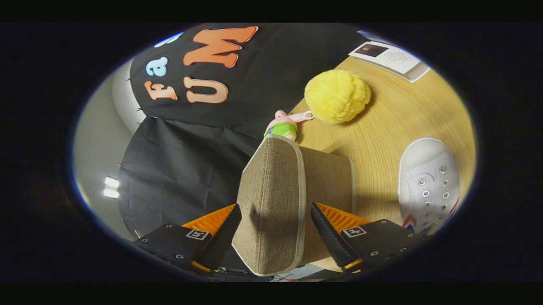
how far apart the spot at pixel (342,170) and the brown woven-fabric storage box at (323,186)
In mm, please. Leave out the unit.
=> 58
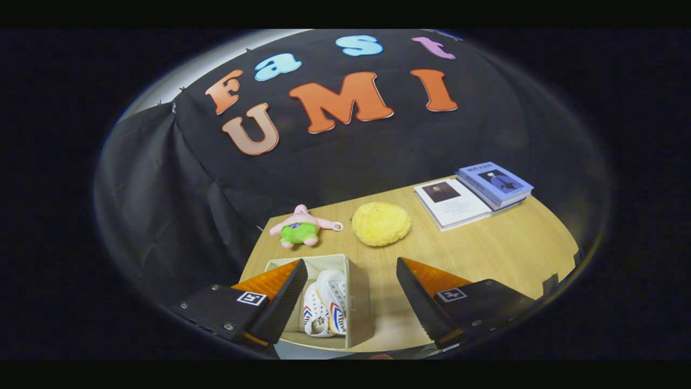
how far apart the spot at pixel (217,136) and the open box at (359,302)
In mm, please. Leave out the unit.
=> 959
